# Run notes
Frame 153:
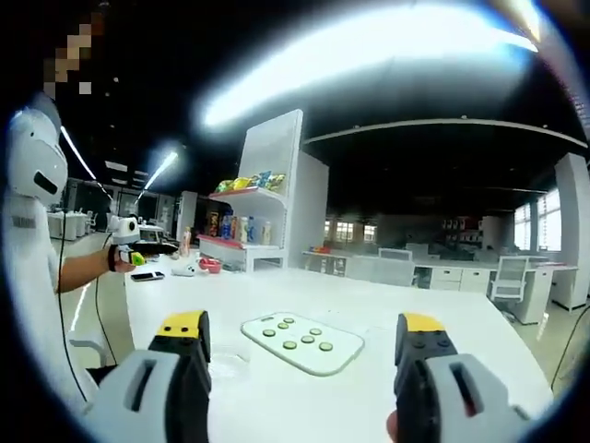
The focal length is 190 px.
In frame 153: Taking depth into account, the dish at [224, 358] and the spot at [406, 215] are 4.29 m apart.
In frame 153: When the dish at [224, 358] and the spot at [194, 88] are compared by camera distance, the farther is the spot at [194, 88].
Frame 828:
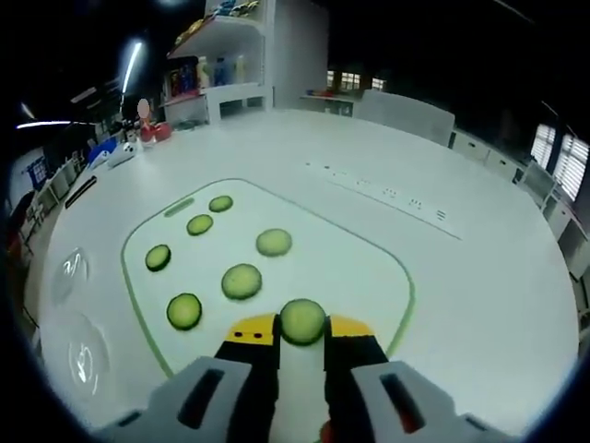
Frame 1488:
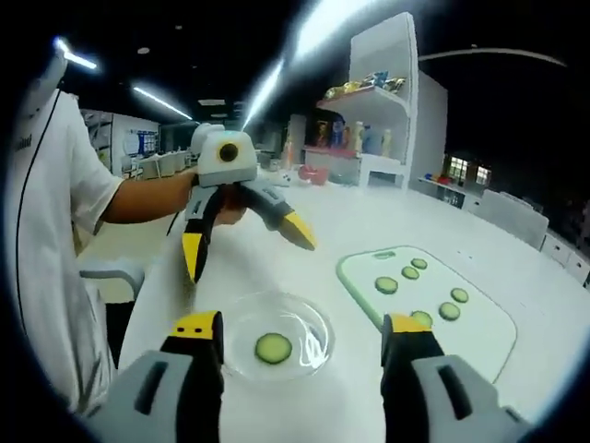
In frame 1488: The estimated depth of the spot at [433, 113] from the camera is 2.30 m.
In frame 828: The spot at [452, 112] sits 2.29 m from the camera.
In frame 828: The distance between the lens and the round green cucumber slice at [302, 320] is 0.11 m.
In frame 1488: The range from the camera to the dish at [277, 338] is 0.15 m.
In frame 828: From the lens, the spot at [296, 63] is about 2.02 m away.
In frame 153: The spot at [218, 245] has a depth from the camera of 1.32 m.
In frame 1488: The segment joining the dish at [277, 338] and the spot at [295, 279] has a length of 0.10 m.
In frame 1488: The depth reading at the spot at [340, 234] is 0.39 m.
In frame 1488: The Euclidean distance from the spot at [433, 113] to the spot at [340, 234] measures 3.34 m.
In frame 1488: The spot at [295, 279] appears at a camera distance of 0.25 m.
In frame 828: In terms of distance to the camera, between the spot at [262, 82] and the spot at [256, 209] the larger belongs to the spot at [262, 82].
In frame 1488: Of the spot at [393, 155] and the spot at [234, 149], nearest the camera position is the spot at [234, 149].
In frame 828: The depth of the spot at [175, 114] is 0.82 m.
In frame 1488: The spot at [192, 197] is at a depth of 0.20 m.
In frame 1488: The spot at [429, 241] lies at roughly 0.39 m from the camera.
